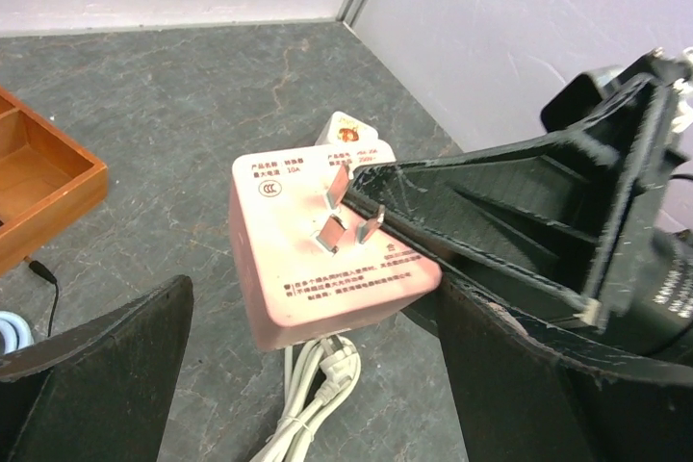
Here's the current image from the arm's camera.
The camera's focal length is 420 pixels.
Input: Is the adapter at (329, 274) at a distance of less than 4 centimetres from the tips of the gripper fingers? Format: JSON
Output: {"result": true}
